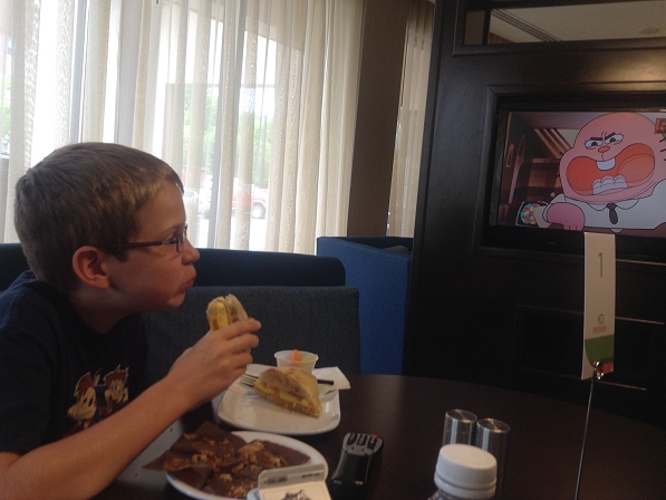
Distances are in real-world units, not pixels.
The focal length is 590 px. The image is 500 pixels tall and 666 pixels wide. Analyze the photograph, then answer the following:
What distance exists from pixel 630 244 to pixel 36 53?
2399 millimetres

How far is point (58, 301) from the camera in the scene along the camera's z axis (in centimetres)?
91

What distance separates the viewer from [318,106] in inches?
155

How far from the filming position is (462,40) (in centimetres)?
247

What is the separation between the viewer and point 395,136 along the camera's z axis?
4816 millimetres

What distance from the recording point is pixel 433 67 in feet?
8.34

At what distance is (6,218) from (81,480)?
1.94 metres

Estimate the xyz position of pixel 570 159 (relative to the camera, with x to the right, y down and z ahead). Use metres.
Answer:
(0.92, -0.35, 2.30)

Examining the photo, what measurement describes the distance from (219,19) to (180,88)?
490 mm

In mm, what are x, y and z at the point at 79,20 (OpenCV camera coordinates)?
(-1080, -977, 2526)

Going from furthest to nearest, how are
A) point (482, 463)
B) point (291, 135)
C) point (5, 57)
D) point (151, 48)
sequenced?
point (291, 135) → point (151, 48) → point (5, 57) → point (482, 463)

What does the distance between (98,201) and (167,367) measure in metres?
0.70

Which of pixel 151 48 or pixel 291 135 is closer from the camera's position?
pixel 151 48

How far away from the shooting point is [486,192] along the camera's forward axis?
2443mm

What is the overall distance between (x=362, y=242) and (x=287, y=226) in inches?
19.5

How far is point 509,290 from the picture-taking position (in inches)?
95.1

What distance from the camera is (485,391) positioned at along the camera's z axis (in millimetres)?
1272

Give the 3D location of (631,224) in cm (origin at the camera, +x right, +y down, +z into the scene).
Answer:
(113, -9, 223)

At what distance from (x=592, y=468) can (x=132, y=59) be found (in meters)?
2.60

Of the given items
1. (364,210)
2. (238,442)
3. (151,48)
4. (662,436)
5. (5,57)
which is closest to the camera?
(238,442)

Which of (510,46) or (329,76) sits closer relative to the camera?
(510,46)

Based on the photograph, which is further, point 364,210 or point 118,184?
point 364,210

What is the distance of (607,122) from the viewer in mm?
2253
